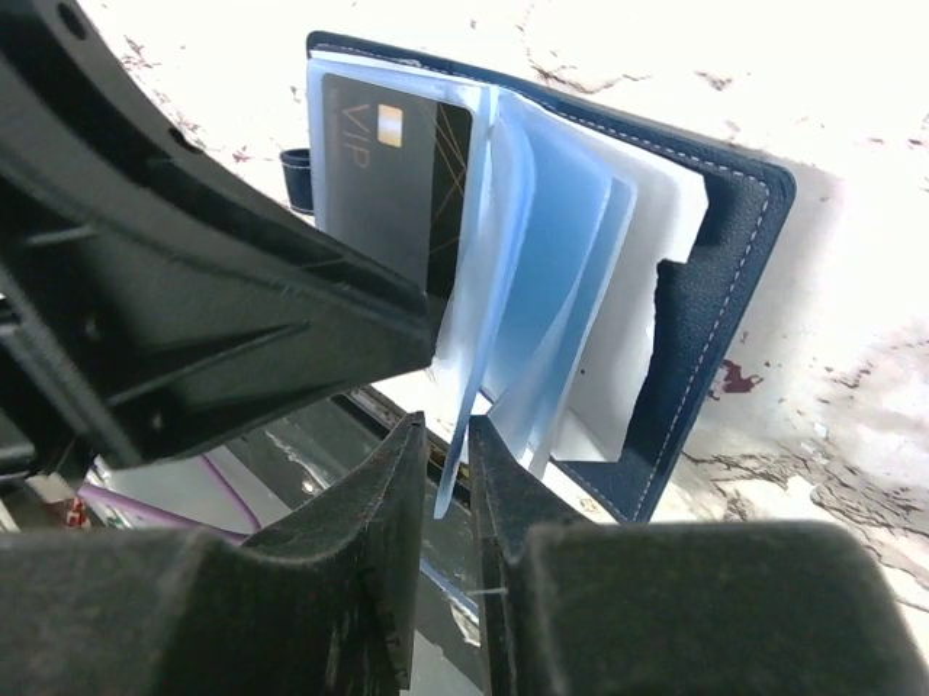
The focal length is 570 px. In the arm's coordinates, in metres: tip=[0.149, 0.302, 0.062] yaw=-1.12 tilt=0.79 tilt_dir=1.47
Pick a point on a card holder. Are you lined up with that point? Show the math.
Card holder: at (704, 293)
Spot straight below the gripper: (496, 393)
Gap right in the image ≈ 0.046 m
Gap up in the image ≈ 0.036 m
Image right, in the arm's axes = (cos(yaw), sin(yaw)) = (cos(-1.12), sin(-1.12)) = (0.436, -0.900)
Image up, in the arm's axes = (-sin(yaw), cos(yaw)) = (0.900, 0.436)
Move = gap right · image right + gap up · image up = 0.046 · (0.436, -0.900) + 0.036 · (0.900, 0.436) = (0.052, -0.026) m
New position = tip + move = (0.149, 0.302) + (0.052, -0.026) = (0.201, 0.276) m
Length of the move = √(0.052² + (-0.026)²) = 0.058 m
Lined up (within 0.02 m)? 0.058 ≥ 0.02, so no
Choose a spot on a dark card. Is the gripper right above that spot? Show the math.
Dark card: at (395, 144)
Spot straight below the gripper: (496, 393)
Gap right in the image ≈ -0.047 m
Gap up in the image ≈ 0.063 m
Image right, in the arm's axes = (cos(yaw), sin(yaw)) = (cos(-1.12), sin(-1.12)) = (0.436, -0.900)
Image up, in the arm's axes = (-sin(yaw), cos(yaw)) = (0.900, 0.436)
Move = gap right · image right + gap up · image up = -0.047 · (0.436, -0.900) + 0.063 · (0.900, 0.436) = (0.036, 0.070) m
New position = tip + move = (0.149, 0.302) + (0.036, 0.070) = (0.185, 0.372) m
Length of the move = √(0.036² + 0.070²) = 0.079 m
Lined up (within 0.02 m)? 0.079 ≥ 0.02, so no
